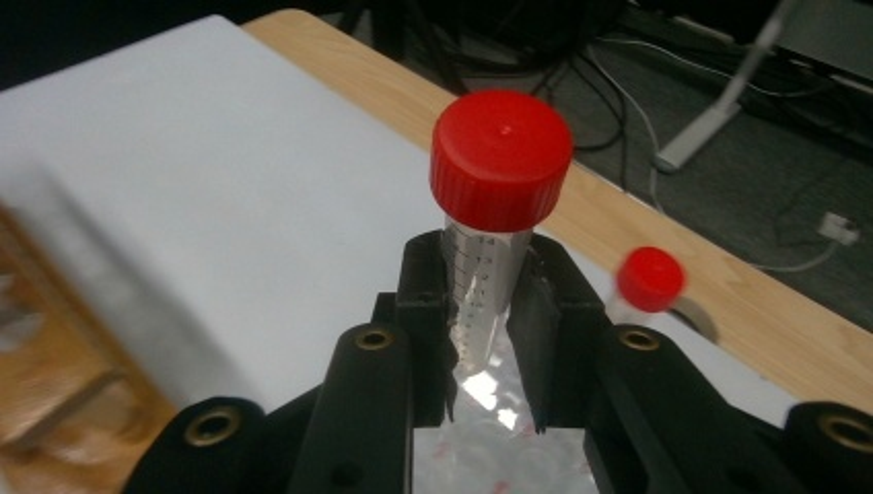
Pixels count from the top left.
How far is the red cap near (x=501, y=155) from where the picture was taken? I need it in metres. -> 0.052 metres, roughly.
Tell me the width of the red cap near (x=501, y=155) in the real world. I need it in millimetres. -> About 16 millimetres across.
